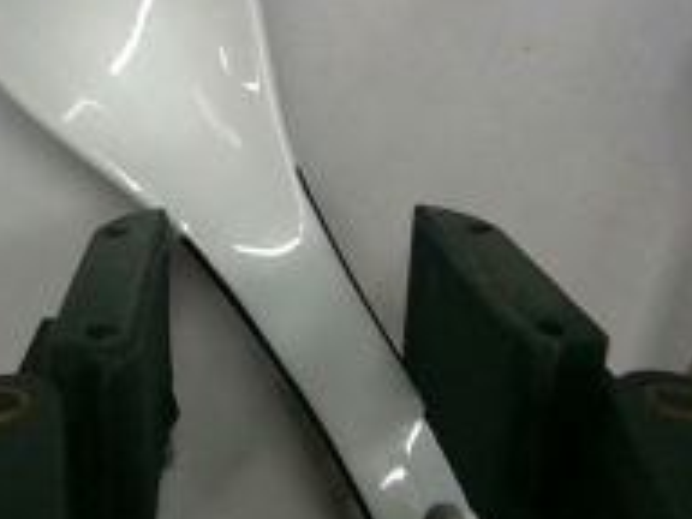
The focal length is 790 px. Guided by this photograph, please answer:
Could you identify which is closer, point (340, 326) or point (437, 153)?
point (340, 326)

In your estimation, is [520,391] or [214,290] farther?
[214,290]

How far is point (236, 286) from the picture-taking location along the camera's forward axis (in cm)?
10.3

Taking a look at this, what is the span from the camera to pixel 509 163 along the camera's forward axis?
13.2 cm

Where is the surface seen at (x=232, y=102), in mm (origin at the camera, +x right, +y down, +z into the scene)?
(-15, -20, 99)

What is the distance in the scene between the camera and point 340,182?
0.123 meters

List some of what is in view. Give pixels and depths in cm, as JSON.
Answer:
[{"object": "white ceramic spoon", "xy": [131, 19], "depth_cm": 9.5}]

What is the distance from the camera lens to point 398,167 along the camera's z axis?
0.414ft

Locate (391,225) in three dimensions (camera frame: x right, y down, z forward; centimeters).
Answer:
(0.7, -0.5, 12.4)

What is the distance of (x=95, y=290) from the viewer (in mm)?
74

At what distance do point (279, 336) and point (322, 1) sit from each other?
5.7 centimetres

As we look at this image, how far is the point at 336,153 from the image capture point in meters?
0.124

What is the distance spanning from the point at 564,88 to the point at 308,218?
0.058 metres

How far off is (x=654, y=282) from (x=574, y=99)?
0.033 m

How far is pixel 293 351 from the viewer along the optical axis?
105 mm

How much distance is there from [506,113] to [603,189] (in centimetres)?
2.0

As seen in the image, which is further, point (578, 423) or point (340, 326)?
point (340, 326)

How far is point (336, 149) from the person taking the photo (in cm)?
12.4
